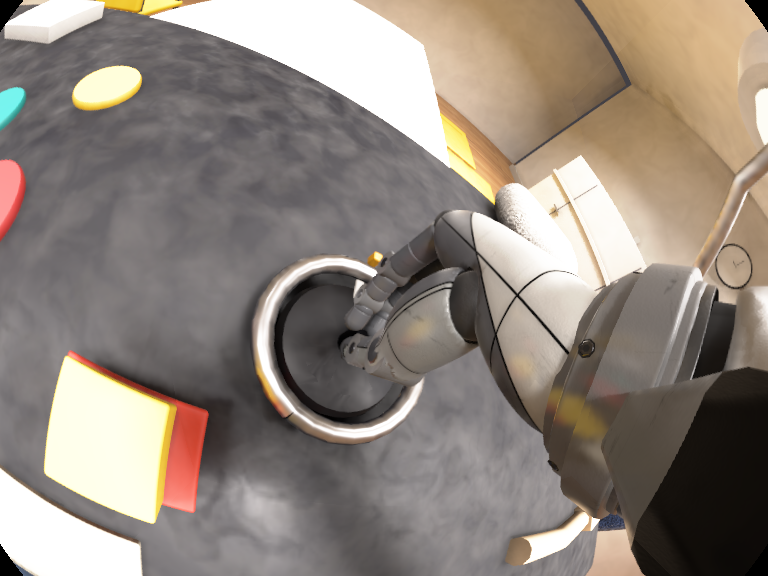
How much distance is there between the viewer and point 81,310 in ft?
0.340

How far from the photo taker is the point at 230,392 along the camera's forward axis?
15.4 centimetres

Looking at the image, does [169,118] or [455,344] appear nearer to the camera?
[455,344]

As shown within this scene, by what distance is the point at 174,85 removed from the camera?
20.0 cm

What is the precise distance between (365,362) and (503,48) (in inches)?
203.82

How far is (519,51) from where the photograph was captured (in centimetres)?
295.5

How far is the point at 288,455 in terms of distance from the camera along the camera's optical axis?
0.159 metres

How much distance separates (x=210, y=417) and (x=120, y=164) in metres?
0.222

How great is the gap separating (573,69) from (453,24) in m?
2.208

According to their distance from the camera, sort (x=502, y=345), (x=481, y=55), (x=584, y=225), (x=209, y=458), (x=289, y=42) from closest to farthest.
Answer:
(x=502, y=345), (x=209, y=458), (x=289, y=42), (x=584, y=225), (x=481, y=55)

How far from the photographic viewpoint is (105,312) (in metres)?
0.116

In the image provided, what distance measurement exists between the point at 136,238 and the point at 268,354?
13.6 cm

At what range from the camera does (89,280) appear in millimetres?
113

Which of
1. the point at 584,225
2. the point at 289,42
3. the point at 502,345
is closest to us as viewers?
the point at 502,345

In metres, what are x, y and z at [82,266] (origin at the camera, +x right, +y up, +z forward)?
(-0.209, 0.015, 0.110)

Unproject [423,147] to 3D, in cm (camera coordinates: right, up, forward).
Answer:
(7.5, 26.7, 48.0)

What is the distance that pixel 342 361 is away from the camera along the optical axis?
0.634 ft

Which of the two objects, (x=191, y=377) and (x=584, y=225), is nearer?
(x=191, y=377)

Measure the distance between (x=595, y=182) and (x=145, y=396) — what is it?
9.894ft

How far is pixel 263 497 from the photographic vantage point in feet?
0.441

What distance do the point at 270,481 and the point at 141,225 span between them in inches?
8.11

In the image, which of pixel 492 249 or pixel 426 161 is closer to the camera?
pixel 492 249

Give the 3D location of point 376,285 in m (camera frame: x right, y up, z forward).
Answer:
(-0.005, 0.002, 0.174)
